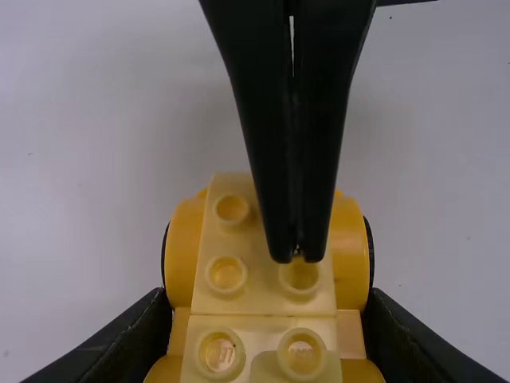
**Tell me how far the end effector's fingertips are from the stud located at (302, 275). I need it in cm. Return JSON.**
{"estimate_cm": 3.2}

